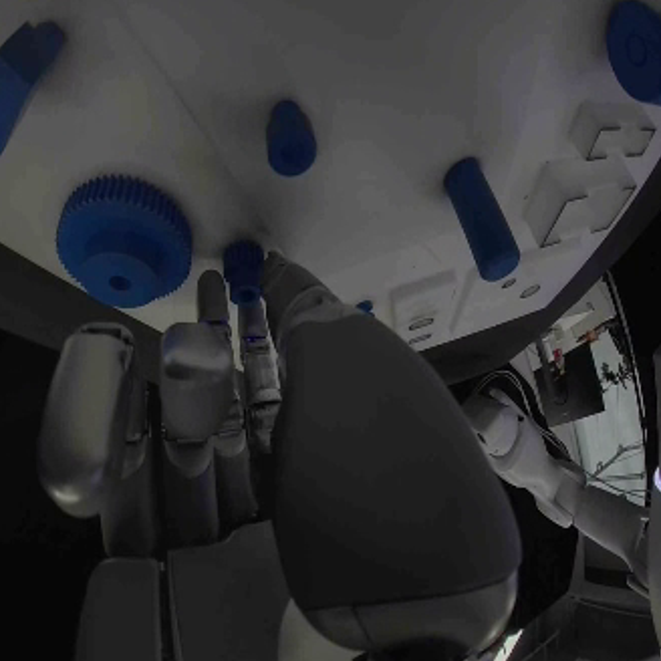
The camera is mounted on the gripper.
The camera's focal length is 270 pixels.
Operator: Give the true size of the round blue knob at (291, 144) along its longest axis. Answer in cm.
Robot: roughly 1.8 cm
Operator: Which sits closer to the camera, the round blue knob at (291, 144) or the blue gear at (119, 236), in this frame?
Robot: the round blue knob
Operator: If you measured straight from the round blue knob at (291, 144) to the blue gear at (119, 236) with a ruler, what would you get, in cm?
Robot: roughly 7.3 cm
